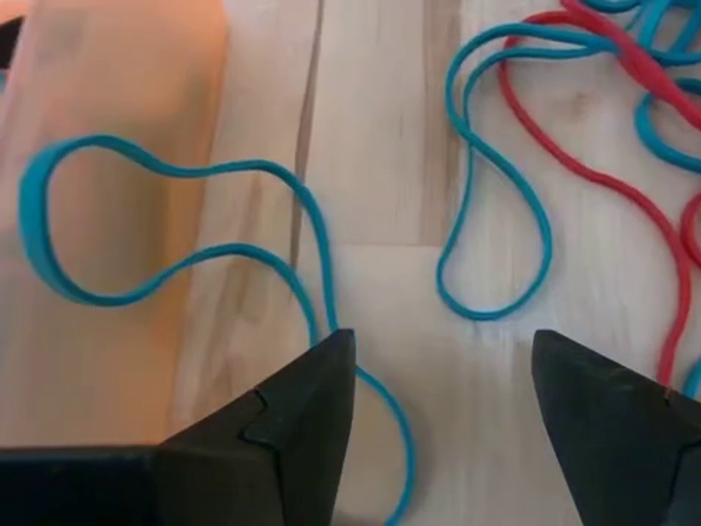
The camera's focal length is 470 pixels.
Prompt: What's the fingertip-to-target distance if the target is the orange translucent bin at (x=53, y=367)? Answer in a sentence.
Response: Measured at the fingertips, my distance to the orange translucent bin at (x=53, y=367) is 3 in.

